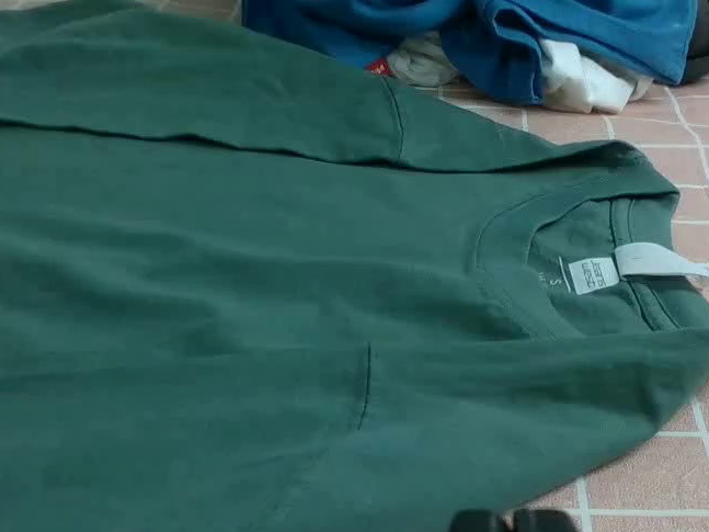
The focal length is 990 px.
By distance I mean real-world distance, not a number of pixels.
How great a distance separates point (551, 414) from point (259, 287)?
138 mm

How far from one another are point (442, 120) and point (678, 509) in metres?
0.290

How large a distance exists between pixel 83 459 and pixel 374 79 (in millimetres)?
306

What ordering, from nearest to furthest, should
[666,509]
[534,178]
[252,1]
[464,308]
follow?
[666,509] → [464,308] → [534,178] → [252,1]

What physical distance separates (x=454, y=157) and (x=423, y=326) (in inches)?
5.94

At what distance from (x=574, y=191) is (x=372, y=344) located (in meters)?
0.167

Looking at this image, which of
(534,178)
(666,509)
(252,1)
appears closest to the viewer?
(666,509)

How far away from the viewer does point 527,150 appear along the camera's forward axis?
1.727ft

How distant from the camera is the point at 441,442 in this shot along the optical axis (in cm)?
34.1

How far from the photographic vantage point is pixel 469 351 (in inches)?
14.98

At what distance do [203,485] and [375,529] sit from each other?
0.058 m

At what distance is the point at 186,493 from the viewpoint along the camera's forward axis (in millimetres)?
322

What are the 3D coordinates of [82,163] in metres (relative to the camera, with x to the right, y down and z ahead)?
(-0.132, -0.049, 0.516)

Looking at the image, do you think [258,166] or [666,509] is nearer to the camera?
[666,509]

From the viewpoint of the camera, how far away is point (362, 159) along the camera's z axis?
1.726 ft

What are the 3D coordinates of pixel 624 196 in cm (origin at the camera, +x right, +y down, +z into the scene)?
(13.6, -3.5, 49.4)

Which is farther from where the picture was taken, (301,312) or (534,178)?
(534,178)

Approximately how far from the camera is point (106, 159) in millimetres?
522

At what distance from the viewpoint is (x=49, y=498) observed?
1.051 feet

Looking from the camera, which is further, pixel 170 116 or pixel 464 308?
pixel 170 116

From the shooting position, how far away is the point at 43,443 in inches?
13.42

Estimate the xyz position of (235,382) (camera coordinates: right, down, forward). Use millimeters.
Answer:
(-43, 42, 368)

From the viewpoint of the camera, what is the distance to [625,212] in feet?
1.575
